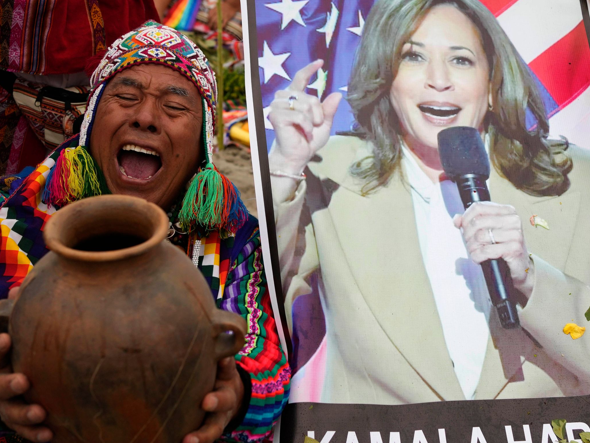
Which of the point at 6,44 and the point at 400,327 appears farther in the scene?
the point at 6,44

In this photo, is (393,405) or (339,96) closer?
(393,405)

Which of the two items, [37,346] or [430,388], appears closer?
[37,346]

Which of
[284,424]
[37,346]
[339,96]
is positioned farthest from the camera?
[339,96]

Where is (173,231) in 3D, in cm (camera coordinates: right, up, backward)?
(-28, -2, -206)

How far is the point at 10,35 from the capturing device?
7.88 ft

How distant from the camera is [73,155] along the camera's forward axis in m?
1.99

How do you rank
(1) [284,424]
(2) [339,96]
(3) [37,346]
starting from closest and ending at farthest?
(3) [37,346] → (1) [284,424] → (2) [339,96]

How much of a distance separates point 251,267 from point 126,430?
0.68 metres

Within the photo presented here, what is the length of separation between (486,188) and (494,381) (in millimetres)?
537

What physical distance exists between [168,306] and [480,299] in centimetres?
93

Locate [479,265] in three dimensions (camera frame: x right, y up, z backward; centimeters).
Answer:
(47, -11, -213)

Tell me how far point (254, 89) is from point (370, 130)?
0.33m

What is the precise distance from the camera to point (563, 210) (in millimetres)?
2213

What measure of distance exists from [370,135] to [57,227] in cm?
103

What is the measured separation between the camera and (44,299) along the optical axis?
1437 millimetres

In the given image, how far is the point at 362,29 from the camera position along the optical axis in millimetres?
2377

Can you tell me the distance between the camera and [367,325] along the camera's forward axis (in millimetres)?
2040

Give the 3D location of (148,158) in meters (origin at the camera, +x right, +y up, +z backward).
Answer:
(-0.34, 0.15, -2.05)

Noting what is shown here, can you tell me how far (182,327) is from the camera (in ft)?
4.76

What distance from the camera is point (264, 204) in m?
2.12

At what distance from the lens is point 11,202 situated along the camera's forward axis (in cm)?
207

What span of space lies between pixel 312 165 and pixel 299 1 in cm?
49
